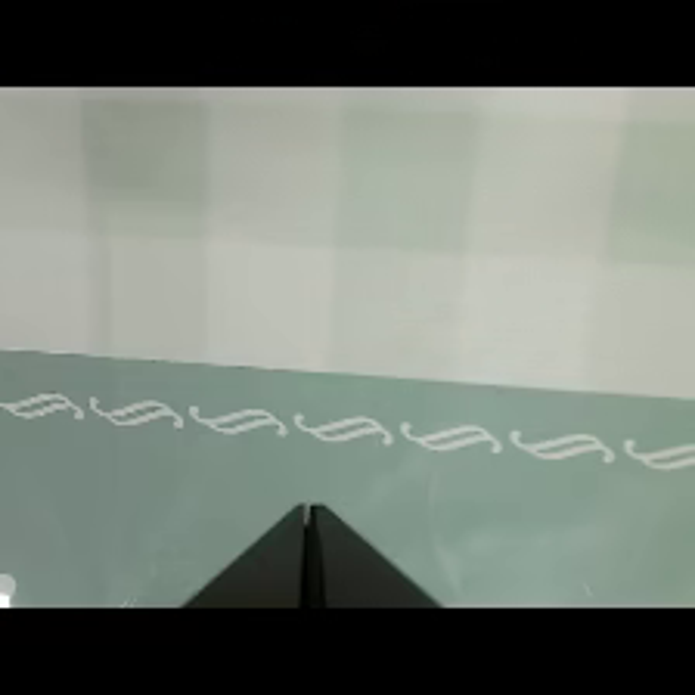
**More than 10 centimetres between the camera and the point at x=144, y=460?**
yes

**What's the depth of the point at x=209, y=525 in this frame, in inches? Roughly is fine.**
11 inches

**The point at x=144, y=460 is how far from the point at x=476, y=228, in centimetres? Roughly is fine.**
14 centimetres

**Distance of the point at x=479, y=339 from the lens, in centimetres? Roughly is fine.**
24 centimetres

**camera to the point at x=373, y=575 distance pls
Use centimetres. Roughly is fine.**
14 centimetres

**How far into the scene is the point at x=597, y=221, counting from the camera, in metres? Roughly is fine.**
0.22 metres

